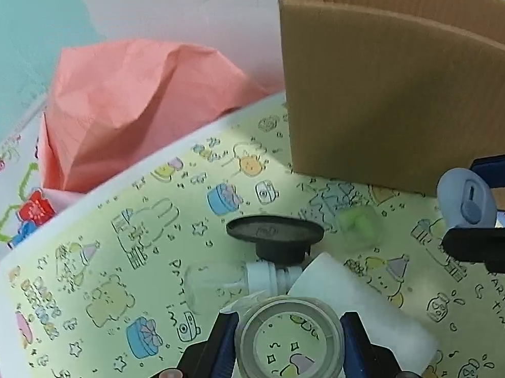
- depth of the yellow patterned table @ x=89, y=289
Options: 44.0 cm | 22.8 cm
- 22.8 cm
- farther from camera: the cardboard box @ x=410, y=106 or the box cutter @ x=467, y=202?
Options: the cardboard box | the box cutter
- the cardboard box
- I'd like the distance from the camera to the black round lid @ x=275, y=233.
Options: 66.0 cm | 37.8 cm | 21.7 cm | 115.1 cm
- 21.7 cm
- How far back from the lens is the small green case @ x=357, y=225?
Options: 13.1 cm | 24.0 cm
- 24.0 cm
